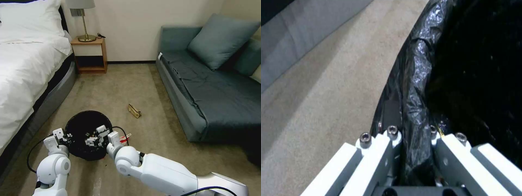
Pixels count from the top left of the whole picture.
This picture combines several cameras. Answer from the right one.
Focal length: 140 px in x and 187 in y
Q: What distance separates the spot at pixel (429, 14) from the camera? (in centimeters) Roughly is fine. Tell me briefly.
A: Close to 13 cm.
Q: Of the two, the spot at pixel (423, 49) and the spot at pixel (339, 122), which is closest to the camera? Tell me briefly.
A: Going with the spot at pixel (423, 49).
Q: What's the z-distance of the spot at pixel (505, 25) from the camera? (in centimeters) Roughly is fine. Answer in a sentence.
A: The spot at pixel (505, 25) sits about 16 cm away.
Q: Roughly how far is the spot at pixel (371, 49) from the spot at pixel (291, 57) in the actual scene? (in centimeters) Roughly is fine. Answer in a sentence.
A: It comes to 31 cm.
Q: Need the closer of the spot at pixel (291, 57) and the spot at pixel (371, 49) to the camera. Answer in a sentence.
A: The spot at pixel (291, 57) is closest.
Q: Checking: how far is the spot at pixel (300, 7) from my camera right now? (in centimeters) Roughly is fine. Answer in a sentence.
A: I'd estimate 45 cm.
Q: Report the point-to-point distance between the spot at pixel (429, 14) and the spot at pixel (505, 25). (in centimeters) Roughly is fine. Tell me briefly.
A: Just about 11 cm.
